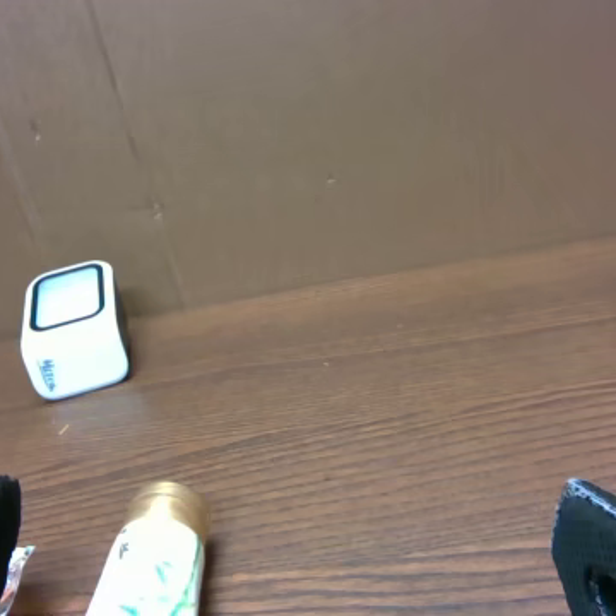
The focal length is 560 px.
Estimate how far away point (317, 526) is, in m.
0.329
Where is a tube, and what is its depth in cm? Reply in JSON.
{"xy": [148, 584], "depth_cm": 26.2}
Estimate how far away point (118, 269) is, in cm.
65.6
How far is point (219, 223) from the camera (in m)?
0.627
